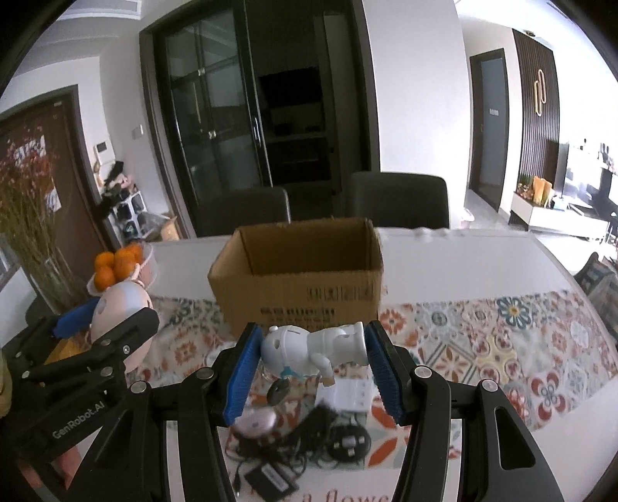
Do you think pixel (386, 82) or pixel (245, 201) is closer to the camera?
Pixel (245, 201) sits closer.
What's the depth to pixel (280, 111)? (in cm)
262.8 centimeters.
When you look at this photo, can you tell me which of the two, pixel (395, 77) or pixel (458, 324), is positioned farther away from the camera that took it?
Pixel (395, 77), I'd say.
How far does pixel (227, 235) lie from the point of view of this shot? (in cm)
The depth is 75.3 centimeters.
What's the range from the camera to pixel (291, 206)? (in cm)
271.4 centimeters.
